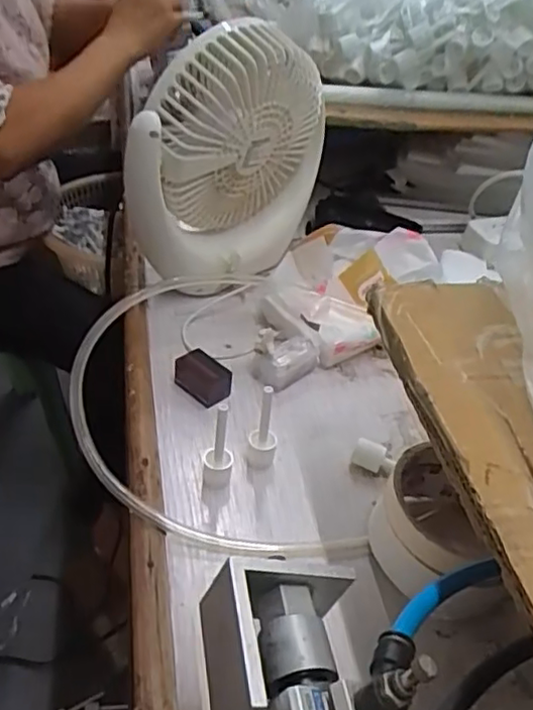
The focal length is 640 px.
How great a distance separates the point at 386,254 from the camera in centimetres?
53.8

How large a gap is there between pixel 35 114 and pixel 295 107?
0.30 meters

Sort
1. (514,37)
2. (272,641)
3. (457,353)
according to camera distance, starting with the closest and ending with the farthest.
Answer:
(272,641), (457,353), (514,37)

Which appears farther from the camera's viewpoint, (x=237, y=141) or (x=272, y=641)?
(x=237, y=141)

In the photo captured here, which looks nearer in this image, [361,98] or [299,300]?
[299,300]

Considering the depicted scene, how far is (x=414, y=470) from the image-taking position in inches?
15.62

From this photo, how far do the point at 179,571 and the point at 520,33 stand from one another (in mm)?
596

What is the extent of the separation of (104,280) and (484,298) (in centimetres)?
70.1

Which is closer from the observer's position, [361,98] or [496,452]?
[496,452]

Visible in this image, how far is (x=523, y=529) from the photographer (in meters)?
0.23

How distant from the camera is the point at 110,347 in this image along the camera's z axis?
78.3cm

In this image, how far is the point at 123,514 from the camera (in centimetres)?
104.4

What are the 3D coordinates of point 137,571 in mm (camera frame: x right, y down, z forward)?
(-71, 120, 352)

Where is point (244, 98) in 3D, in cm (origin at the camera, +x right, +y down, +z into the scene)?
(-1.7, -19.8, 49.5)

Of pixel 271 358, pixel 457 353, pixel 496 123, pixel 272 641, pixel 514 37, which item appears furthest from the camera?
pixel 496 123

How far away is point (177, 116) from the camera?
484 millimetres

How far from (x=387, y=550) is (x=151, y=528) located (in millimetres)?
140

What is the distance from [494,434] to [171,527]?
198 mm

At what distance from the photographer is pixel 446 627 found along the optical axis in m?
0.35

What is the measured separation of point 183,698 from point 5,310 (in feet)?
2.36

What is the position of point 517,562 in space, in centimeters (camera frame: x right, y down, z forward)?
(8.4, 7.0, 21.5)

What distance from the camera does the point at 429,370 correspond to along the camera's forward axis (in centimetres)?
29.8

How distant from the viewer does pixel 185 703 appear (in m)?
0.30
